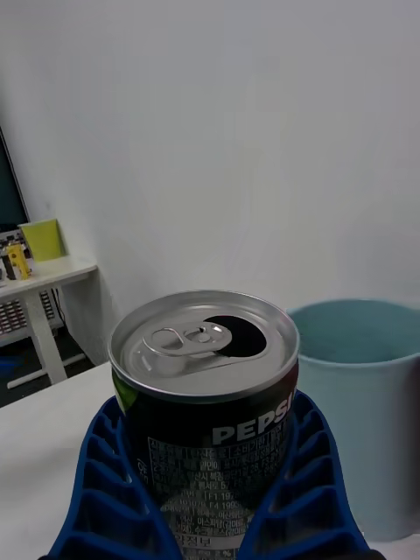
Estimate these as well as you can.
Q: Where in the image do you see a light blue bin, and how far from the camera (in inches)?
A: (367, 412), 12.6 in
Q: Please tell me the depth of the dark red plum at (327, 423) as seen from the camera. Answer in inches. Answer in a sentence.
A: I can't see the dark red plum here.
